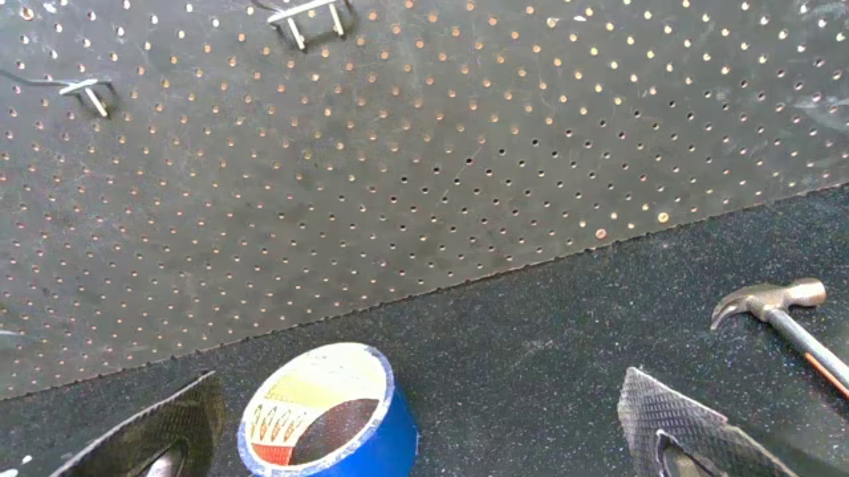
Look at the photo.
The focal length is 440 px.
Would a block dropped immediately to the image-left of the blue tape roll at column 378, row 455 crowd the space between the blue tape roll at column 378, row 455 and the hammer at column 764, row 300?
no

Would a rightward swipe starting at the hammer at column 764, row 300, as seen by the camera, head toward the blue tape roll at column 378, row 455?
no

